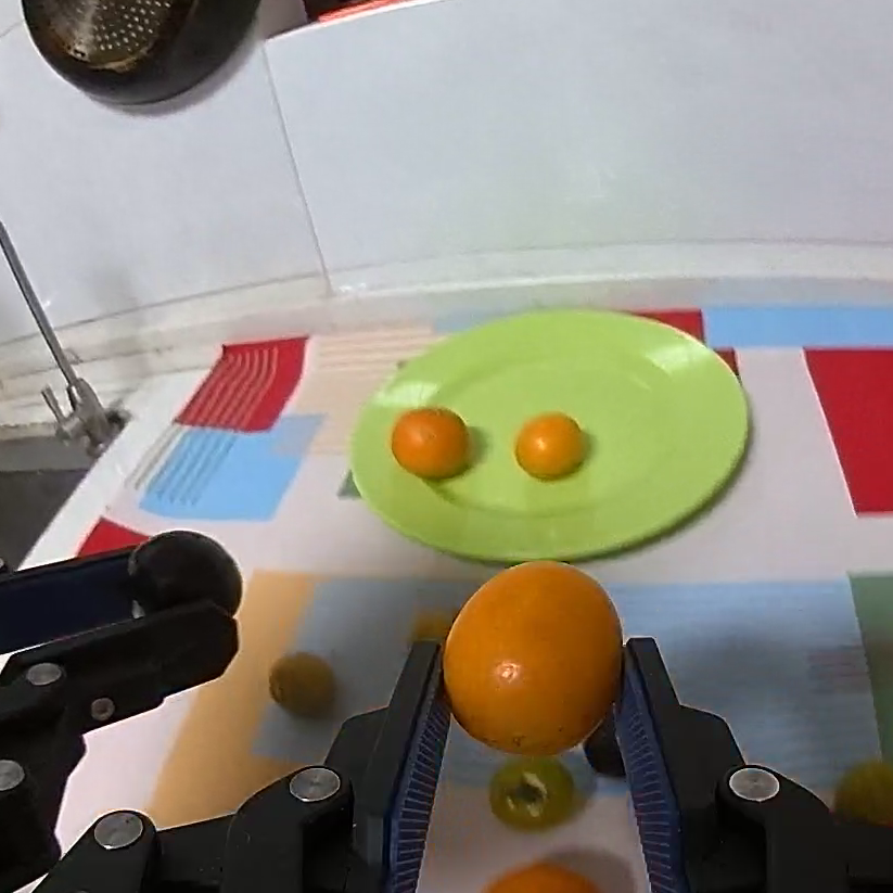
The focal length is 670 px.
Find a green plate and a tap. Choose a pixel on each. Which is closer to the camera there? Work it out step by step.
Green plate: at (663, 415), depth ≈ 36.5 cm
Tap: at (85, 420), depth ≈ 46.5 cm
Compare the depths: 36.5 < 46.5
Closer: green plate
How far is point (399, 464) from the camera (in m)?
0.352
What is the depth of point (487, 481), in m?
0.350
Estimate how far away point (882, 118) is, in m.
0.335
